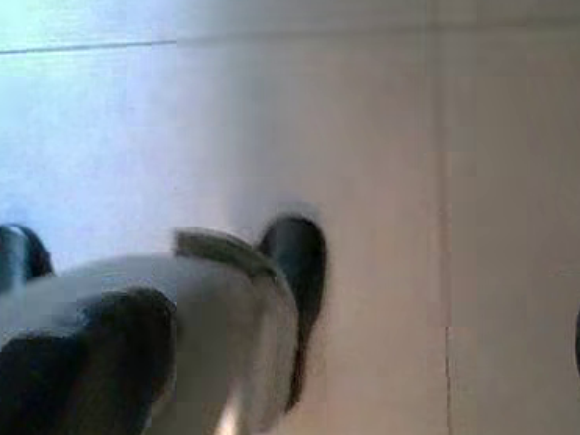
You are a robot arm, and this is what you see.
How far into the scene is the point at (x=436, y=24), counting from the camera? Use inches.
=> Roughly 24 inches
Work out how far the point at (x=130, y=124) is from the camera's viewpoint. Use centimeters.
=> Roughly 63 centimeters
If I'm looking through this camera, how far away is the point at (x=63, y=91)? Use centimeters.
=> Roughly 63 centimeters
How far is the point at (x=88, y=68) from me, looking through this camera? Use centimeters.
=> Roughly 63 centimeters
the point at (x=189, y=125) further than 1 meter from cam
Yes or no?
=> No
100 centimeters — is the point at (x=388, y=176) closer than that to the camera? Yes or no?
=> Yes
